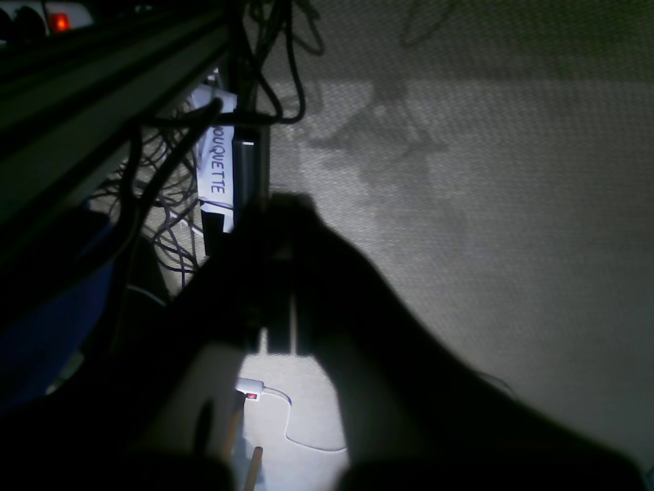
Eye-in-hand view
Estimate the distance from the camera to pixel (454, 33).
~489 mm

Estimate the distance from the camera to pixel (608, 230).
~670 mm

Estimate the distance from the camera to pixel (548, 297).
~752 mm

Estimate the distance from the camera to pixel (618, 69).
~525 mm

